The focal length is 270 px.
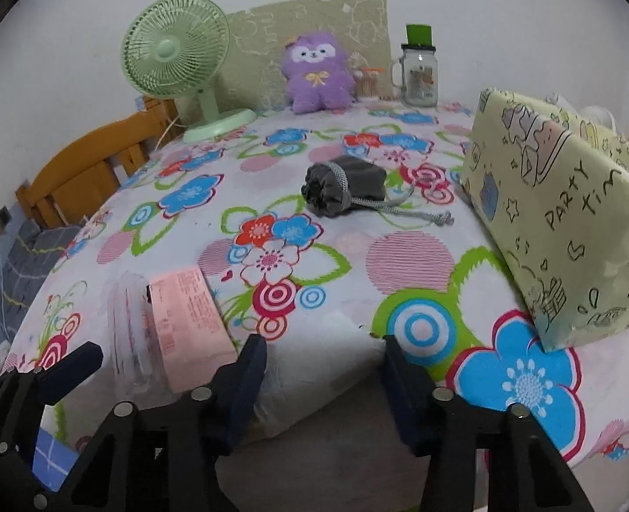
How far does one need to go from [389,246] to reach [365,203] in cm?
4.4

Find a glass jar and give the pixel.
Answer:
(418, 77)

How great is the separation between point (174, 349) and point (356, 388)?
95 mm

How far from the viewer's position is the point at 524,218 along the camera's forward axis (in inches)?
4.67

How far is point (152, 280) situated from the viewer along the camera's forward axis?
172 millimetres

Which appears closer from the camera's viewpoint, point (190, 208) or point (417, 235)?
point (417, 235)

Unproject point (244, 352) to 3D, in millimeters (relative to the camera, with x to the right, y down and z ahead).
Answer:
(-28, 38, 100)

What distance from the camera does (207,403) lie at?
0.224ft

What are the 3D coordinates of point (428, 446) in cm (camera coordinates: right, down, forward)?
(3.3, 5.5, 6.0)

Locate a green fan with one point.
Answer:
[178, 59]

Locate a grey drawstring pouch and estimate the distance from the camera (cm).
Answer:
(346, 185), 19.0 cm

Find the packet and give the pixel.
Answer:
[187, 320]

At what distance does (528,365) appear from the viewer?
0.328 feet

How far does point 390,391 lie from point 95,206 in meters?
1.072

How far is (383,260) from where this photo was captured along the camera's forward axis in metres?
0.171

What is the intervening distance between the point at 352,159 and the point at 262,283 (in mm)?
125

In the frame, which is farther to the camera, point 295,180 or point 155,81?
point 155,81

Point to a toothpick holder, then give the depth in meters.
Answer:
(370, 83), 0.508 meters

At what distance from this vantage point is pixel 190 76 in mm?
383

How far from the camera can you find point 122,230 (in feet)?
0.885

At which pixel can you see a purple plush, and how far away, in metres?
(317, 74), 0.461 metres

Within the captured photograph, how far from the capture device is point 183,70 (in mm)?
364

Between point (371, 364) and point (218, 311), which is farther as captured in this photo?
point (218, 311)
